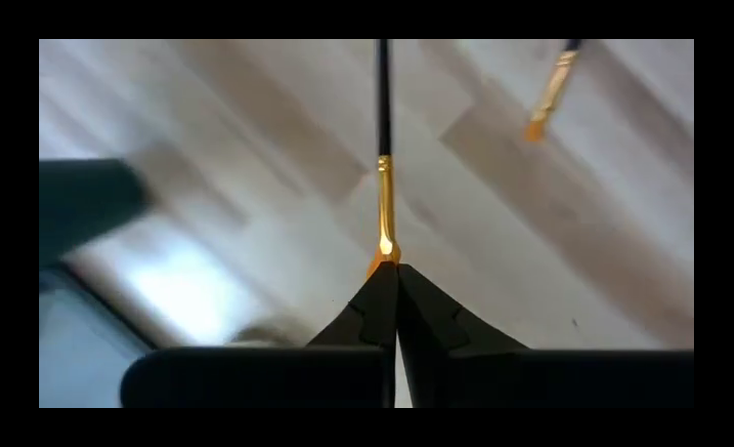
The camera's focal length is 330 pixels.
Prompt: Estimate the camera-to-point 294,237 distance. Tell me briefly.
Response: Estimated at 24 cm.

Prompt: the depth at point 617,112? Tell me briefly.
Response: About 17 cm from the camera.

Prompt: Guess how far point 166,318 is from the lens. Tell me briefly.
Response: It's 30 cm away.

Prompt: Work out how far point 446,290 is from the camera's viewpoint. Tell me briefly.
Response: Its depth is about 22 cm.

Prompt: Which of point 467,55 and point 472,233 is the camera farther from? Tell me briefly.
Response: Point 472,233 is deeper.

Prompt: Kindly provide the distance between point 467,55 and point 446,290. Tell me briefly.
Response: 14 cm or so.

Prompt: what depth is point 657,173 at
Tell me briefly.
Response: About 17 cm.

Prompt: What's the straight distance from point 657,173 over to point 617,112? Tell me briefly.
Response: Estimated: 4 cm.

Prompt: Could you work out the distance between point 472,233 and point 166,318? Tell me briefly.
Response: roughly 28 cm

